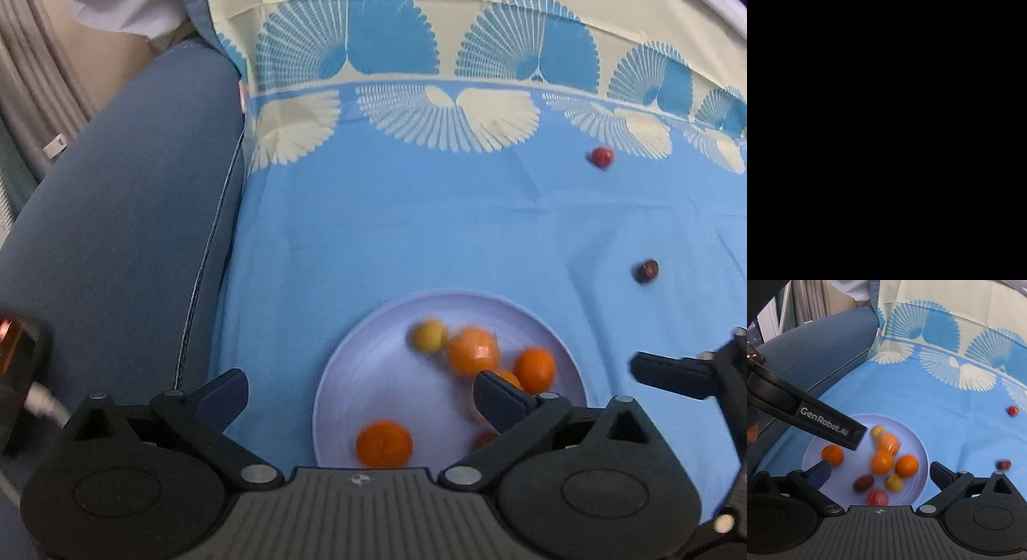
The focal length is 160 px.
Q: the depth at the pale lilac plate seen at (922,452)?
(a) 0.248m
(b) 0.143m
(c) 0.083m
(d) 0.048m
A: a
Q: the depth at the red fruit seen at (877,497)?
(a) 0.092m
(b) 0.194m
(c) 0.133m
A: b
Q: the depth at point (980,462)?
(a) 0.253m
(b) 0.501m
(c) 0.991m
A: a
Q: the depth at the dark date seen at (1003,464)?
(a) 0.231m
(b) 0.123m
A: a
Q: the depth at point (914,415)?
(a) 0.206m
(b) 0.555m
(c) 0.338m
(d) 0.126m
A: c
